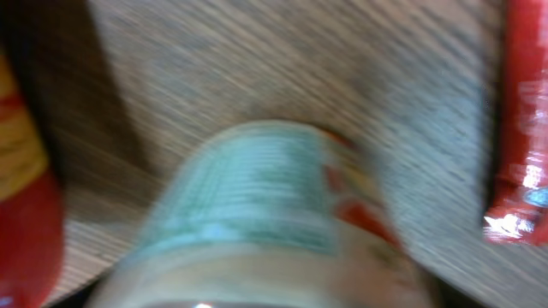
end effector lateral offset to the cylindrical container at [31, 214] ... left: 0.071 m
